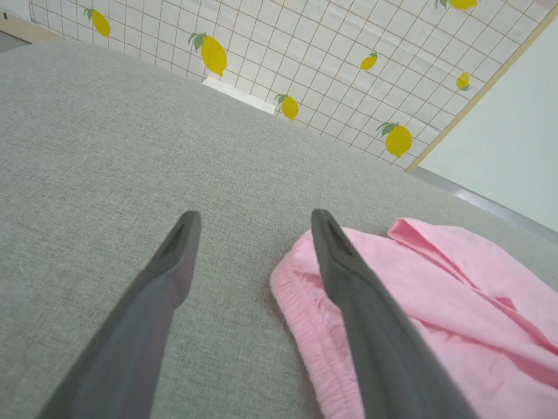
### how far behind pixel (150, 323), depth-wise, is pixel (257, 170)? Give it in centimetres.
18.5 centimeters

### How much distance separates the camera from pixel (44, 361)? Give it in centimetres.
11.2 centimeters

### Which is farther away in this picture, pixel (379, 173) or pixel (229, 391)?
Pixel (379, 173)

